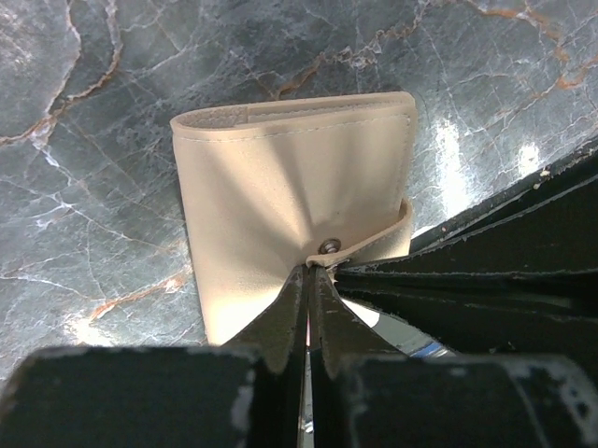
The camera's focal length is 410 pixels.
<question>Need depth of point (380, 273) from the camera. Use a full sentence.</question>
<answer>Point (380, 273) sits 4.9 in from the camera.</answer>
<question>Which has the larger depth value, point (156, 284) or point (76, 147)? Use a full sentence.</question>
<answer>Comparing point (76, 147) and point (156, 284), the more distant object is point (156, 284).</answer>
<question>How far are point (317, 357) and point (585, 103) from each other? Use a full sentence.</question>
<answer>distance from point (317, 357) to point (585, 103) is roughly 6.9 in</answer>
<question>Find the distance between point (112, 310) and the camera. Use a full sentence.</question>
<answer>The distance from the camera to point (112, 310) is 5.8 in.</answer>
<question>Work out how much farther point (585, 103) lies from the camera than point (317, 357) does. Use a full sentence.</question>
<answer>The extra depth of point (585, 103) over point (317, 357) is 3.9 in.</answer>
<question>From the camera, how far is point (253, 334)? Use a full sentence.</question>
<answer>The photo places point (253, 334) at a depth of 3.4 in.</answer>
